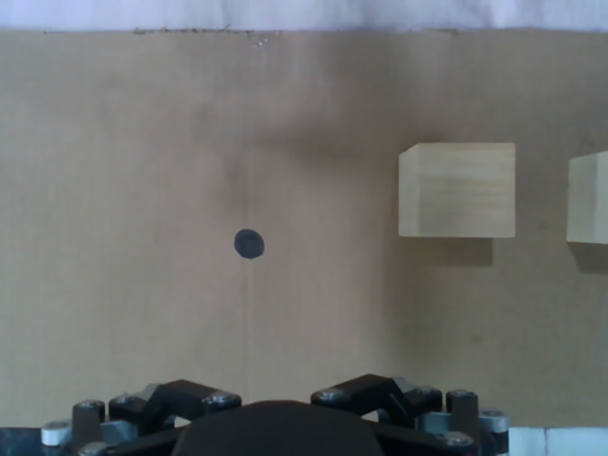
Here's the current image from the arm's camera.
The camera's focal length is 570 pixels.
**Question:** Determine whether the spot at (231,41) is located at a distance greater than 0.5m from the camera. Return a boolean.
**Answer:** False

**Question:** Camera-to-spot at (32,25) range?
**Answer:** 0.412m.

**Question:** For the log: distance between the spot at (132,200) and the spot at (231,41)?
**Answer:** 0.137m.

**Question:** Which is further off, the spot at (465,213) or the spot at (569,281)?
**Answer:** The spot at (569,281).

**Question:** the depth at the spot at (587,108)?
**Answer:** 0.429m.

